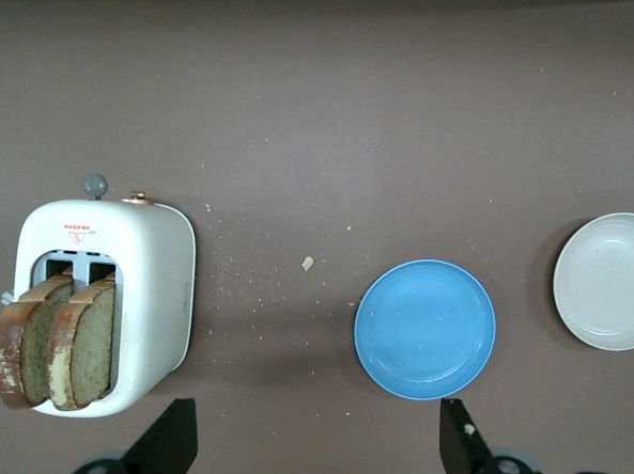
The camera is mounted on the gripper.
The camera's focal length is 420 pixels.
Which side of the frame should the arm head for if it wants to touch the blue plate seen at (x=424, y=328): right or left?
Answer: Right.
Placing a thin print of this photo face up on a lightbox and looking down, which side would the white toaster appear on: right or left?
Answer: Left.
